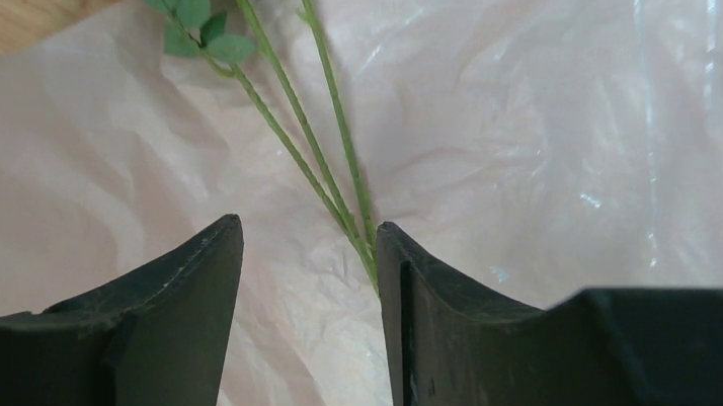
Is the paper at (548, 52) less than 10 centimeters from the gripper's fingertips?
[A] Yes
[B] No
[B]

